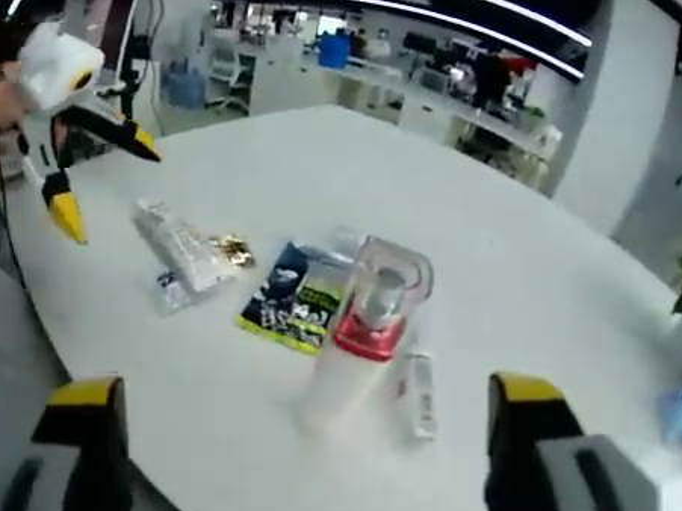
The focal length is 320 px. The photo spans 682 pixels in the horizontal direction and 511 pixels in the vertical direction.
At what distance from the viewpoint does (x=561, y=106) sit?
12.611 feet

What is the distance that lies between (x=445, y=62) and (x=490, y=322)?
5032 millimetres

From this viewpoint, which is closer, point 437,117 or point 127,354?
point 127,354

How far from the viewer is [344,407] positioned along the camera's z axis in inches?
7.94

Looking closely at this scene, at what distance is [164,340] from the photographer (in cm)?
25.5

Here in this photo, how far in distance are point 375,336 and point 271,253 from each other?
10.25 inches

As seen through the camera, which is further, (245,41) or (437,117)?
(245,41)

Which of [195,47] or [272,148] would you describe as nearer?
[272,148]

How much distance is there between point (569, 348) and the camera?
0.371 metres

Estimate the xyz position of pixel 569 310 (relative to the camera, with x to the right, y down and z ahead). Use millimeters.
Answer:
(401, 100, 443)

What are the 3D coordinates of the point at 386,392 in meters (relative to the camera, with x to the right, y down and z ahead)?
(0.044, 0.127, 0.275)

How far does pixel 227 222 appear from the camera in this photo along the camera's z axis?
0.417 metres

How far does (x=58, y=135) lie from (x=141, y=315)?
0.655 ft

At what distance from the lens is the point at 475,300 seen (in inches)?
16.15

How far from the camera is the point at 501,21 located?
3.626 meters

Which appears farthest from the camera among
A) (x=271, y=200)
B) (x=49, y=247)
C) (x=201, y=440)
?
(x=271, y=200)

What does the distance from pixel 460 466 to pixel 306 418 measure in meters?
0.147

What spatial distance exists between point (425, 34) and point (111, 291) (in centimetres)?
550.5

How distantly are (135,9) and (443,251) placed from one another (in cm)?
73.9

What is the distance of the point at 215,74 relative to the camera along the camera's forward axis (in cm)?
289.6

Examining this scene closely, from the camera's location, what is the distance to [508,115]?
2.957 metres

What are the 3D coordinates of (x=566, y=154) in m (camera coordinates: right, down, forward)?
(1.930, -0.799, 2.086)

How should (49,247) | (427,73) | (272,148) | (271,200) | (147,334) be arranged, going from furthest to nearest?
1. (427,73)
2. (272,148)
3. (271,200)
4. (49,247)
5. (147,334)
